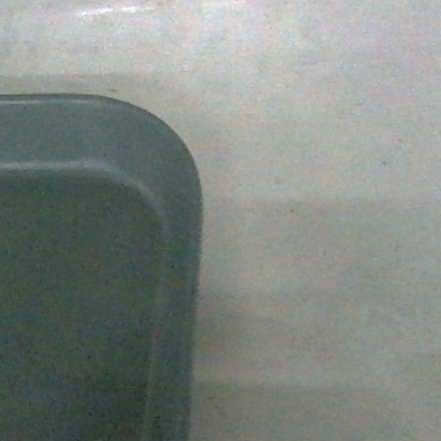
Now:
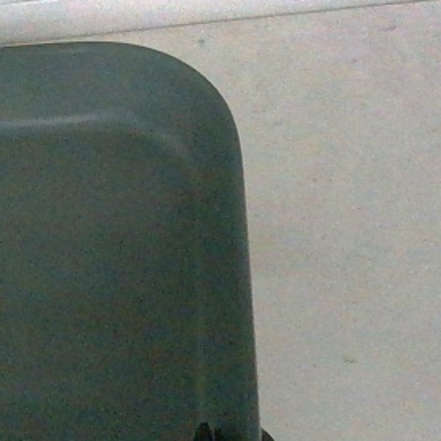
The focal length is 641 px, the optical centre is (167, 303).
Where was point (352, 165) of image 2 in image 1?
[440, 143]
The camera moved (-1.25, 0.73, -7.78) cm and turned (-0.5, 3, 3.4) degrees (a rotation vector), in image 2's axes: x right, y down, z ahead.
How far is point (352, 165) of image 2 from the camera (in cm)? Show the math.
Match in image 1: (440, 143)
Lens distortion: small
Corrected for the turn = (440, 143) rotated by (0.5, -3, -3.4) degrees = (392, 126)
Disparity in x = 392 − 352 = 40 px
Pixels from centre = 392 − 167 = 225 px
Depth = (focal length × move right − pixels from centre × move ahead) ÷ disparity = (641 × (-1.25) − 225 × (-7.78)) ÷ 40 = (-801.25 − (-1750.5)) ÷ 40 = 949.25 ÷ 40 = 23.7 cm
